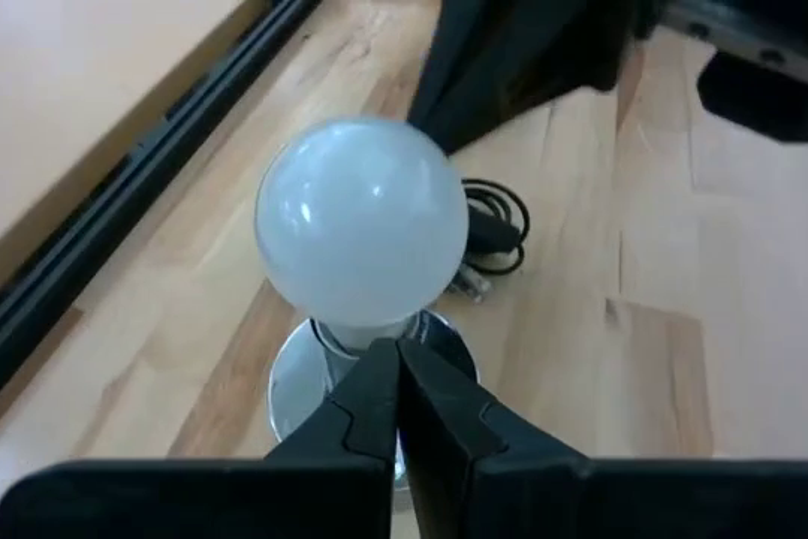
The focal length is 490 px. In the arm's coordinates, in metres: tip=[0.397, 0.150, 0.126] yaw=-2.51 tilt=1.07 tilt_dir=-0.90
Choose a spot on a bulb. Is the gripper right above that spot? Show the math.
Bulb: at (362, 225)
Spot straight below the gripper: (398, 513)
Error right in the picture ≈ -0.006 m
Error up in the picture ≈ 0.026 m
Picture right, in the arm's axes = (cos(yaw), sin(yaw)) = (cos(-2.51), sin(-2.51)) = (-0.807, -0.590)
Picture up, in the arm's axes = (-sin(yaw), cos(yaw)) = (0.590, -0.807)
Move = error right · picture right + error up · picture up = -0.006 · (-0.807, -0.590) + 0.026 · (0.590, -0.807) = (0.020, -0.017) m
Goal = tip + move = (0.397, 0.150) + (0.020, -0.017) = (0.417, 0.133) m
Distance to move = √(0.020² + (-0.017)²) = 0.026 m
Lined up (within 0.02 m)? 0.026 ≥ 0.02, so no
